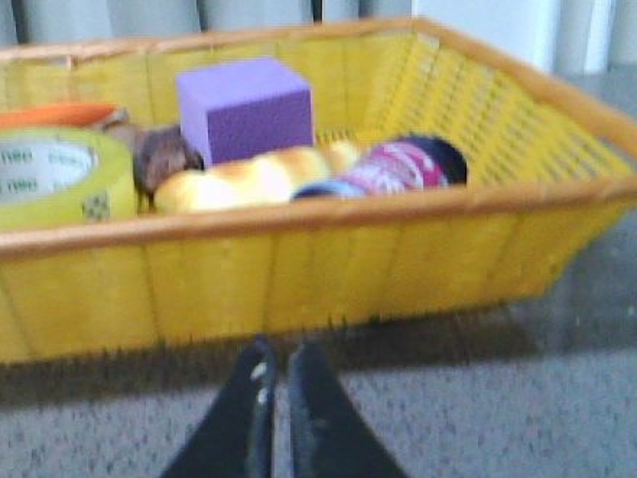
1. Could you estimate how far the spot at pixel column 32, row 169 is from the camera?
33.8 centimeters from the camera.
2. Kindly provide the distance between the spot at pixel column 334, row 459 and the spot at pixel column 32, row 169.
That's roughly 30.0 centimeters.
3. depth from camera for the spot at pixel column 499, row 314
Approximately 29.9 centimeters.
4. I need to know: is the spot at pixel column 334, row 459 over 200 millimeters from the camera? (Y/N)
N
